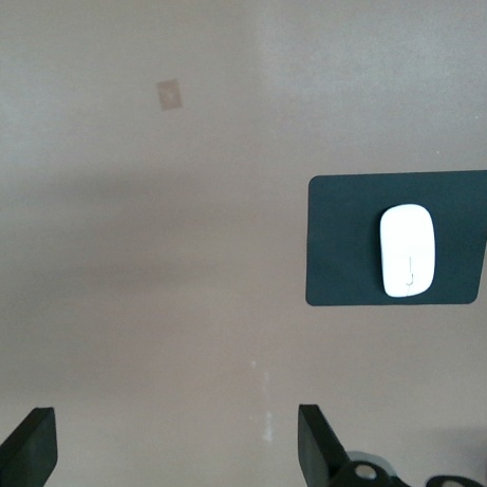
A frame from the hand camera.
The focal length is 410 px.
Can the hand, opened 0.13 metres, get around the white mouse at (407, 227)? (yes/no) yes
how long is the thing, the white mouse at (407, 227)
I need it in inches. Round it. 4
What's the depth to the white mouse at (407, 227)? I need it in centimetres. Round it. 46
